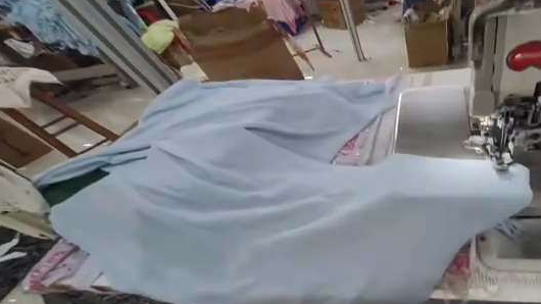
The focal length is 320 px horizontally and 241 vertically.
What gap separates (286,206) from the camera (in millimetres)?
379

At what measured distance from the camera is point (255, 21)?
1.948 metres

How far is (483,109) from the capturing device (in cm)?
20.7

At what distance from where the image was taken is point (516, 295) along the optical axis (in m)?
0.220

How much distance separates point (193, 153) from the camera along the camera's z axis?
485 millimetres

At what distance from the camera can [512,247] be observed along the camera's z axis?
0.888ft

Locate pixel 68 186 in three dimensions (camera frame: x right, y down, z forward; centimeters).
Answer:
(-28.5, 7.6, 59.8)

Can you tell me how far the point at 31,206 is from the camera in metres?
0.526

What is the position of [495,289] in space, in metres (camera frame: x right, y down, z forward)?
(0.198, 0.166, 0.231)

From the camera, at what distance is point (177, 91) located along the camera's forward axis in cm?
66.8

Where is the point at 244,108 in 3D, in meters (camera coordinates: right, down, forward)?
(-0.030, -0.082, 0.517)

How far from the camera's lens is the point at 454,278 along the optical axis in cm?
24.4
